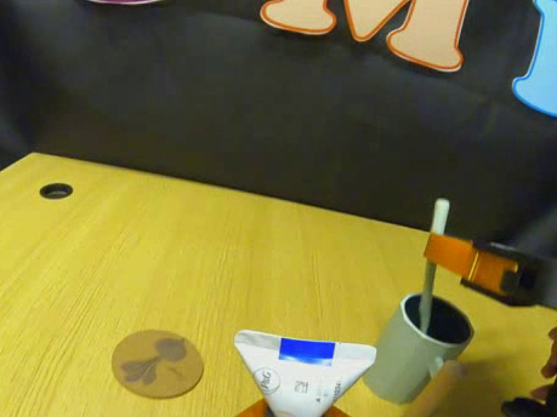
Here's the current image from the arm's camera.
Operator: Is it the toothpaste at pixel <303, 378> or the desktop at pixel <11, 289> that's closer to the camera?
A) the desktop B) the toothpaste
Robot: B) the toothpaste
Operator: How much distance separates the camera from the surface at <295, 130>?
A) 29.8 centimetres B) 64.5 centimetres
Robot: B) 64.5 centimetres
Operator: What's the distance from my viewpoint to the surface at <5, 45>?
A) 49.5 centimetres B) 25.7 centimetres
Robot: A) 49.5 centimetres
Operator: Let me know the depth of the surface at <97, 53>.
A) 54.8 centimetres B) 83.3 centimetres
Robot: A) 54.8 centimetres
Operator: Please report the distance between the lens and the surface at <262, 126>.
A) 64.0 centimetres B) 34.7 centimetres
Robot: A) 64.0 centimetres
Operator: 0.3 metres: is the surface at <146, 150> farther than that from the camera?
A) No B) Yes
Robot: B) Yes
